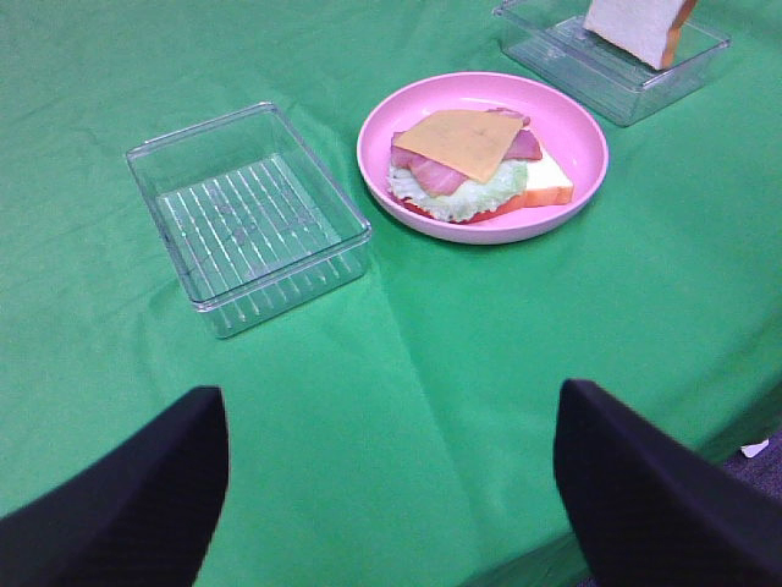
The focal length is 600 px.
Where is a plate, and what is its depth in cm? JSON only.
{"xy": [568, 131], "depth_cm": 54.1}
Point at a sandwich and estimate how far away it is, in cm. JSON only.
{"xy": [466, 165], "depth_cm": 47.5}
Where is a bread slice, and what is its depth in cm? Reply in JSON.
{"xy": [644, 27], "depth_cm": 61.3}
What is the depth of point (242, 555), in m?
0.334
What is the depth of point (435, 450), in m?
0.370
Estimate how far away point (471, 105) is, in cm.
57.8
